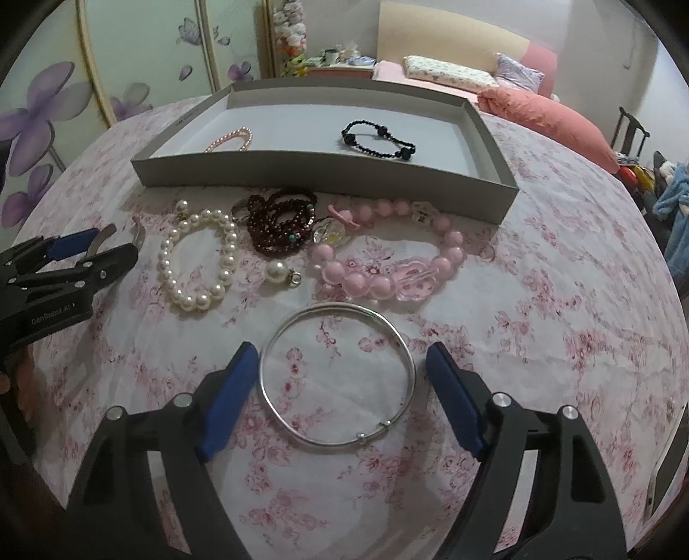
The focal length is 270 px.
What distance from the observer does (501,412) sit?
0.06m

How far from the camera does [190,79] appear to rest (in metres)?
0.92

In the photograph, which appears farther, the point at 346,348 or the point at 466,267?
the point at 466,267

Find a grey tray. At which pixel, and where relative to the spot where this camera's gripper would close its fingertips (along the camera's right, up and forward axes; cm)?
[327, 175], offset (-1.1, 10.6, 3.5)

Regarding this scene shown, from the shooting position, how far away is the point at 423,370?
116 millimetres

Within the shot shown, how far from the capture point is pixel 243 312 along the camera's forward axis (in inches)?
5.16

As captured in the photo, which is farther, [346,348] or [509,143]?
[509,143]

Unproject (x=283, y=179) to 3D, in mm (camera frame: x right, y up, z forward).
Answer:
(-42, 72, 174)

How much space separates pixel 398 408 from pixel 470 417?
0.142 feet

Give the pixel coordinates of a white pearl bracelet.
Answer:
[198, 263]

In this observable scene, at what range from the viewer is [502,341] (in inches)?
4.80

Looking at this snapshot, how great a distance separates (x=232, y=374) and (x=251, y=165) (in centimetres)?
14.0

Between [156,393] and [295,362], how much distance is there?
0.262 feet

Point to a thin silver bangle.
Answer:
[338, 375]

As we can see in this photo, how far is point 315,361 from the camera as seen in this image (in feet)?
0.39

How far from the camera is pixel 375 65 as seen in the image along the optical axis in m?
1.42

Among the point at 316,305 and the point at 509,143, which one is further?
the point at 509,143

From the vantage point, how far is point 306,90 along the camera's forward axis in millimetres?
277

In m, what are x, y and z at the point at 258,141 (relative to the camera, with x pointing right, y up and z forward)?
(-0.084, 0.139, 0.227)
